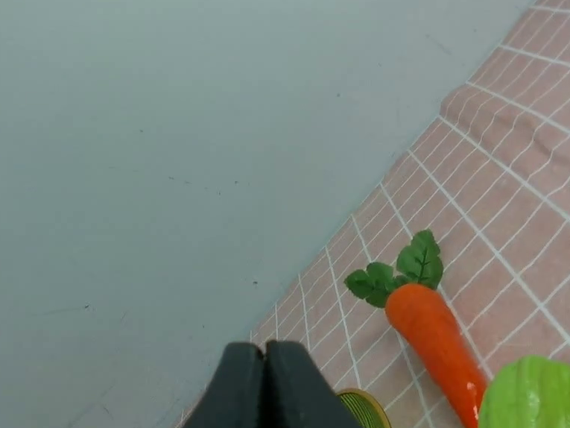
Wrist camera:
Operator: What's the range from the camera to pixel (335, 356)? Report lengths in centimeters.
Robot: 60.3 centimeters
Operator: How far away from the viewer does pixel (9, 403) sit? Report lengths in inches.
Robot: 33.5 inches
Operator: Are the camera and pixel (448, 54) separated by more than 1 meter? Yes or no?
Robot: No
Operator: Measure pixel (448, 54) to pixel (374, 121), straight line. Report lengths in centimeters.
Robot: 10.4 centimeters
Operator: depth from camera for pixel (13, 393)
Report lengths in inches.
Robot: 33.3 inches
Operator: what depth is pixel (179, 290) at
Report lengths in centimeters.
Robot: 82.0 centimeters
